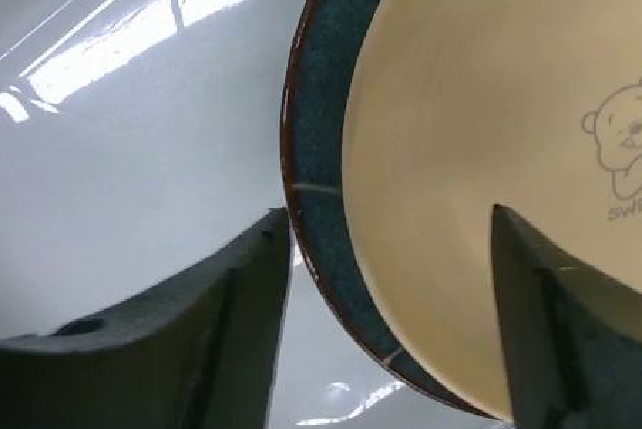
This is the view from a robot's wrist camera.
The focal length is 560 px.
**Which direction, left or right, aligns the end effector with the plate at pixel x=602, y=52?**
right

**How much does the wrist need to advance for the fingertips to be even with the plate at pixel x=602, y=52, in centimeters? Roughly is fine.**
around 6 centimeters

